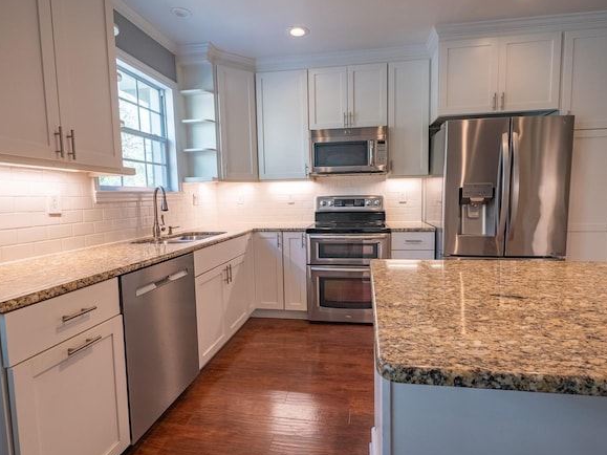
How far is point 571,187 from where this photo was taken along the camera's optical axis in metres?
2.46

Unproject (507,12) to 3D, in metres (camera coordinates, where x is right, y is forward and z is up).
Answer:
(1.50, 2.32, 1.58)

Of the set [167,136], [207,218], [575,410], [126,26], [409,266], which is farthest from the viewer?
[207,218]

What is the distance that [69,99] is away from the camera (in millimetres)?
1487

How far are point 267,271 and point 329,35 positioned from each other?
2112 mm

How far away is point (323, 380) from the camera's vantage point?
209 centimetres

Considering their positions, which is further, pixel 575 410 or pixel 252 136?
pixel 252 136

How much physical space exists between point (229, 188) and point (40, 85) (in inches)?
88.9

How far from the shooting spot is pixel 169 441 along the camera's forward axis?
1613mm

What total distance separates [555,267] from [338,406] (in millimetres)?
1308

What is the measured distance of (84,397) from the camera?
125cm

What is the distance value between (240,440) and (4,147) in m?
1.61

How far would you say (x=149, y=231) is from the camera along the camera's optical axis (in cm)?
252

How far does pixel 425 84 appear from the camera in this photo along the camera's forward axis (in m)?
2.91

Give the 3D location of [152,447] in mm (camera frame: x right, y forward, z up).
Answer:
(-724, 1582, -1055)

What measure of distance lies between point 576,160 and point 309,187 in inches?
89.6

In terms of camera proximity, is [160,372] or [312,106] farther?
[312,106]

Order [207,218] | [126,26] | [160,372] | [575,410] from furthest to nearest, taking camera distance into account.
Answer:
[207,218] → [126,26] → [160,372] → [575,410]

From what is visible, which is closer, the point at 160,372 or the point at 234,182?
the point at 160,372

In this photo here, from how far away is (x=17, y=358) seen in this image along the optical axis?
3.31 ft

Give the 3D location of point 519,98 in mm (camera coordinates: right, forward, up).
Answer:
(1713, 2506, 1027)

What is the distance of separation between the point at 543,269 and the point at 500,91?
198 centimetres

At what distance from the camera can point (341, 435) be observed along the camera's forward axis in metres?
1.61
